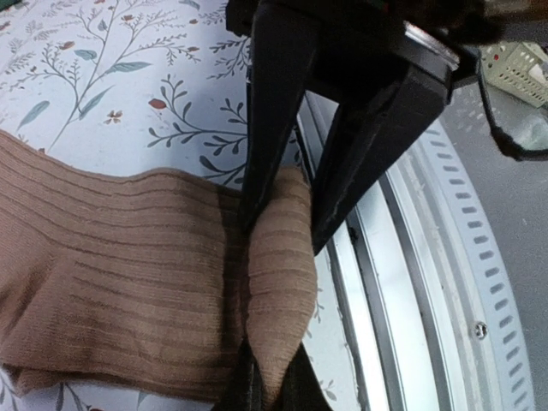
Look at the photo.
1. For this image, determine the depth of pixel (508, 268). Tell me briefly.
Pixel (508, 268) has a depth from the camera of 14.9 cm.
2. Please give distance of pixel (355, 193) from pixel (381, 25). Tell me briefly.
A string stretched from pixel (355, 193) to pixel (381, 25) would measure 5.8 cm.
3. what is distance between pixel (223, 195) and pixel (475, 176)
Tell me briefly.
The vector from pixel (223, 195) to pixel (475, 176) has a length of 18.5 cm.
